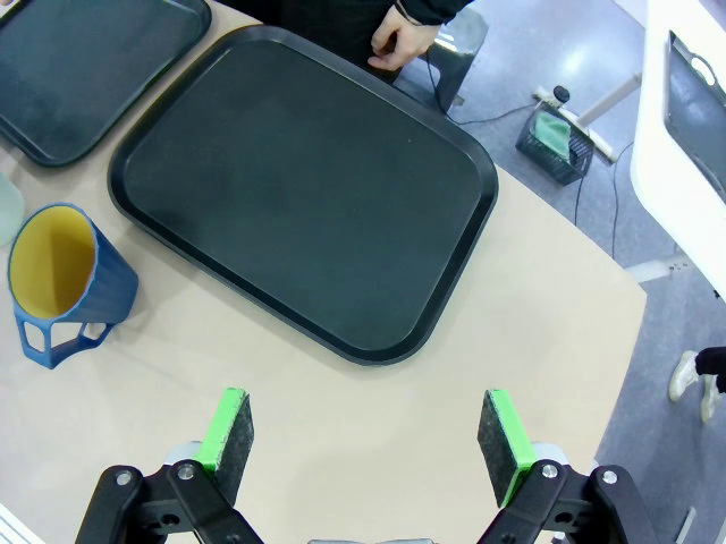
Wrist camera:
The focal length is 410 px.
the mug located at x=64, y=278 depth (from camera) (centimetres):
27.2
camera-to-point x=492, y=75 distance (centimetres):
155.8
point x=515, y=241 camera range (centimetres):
41.7
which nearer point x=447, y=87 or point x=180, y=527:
point x=180, y=527
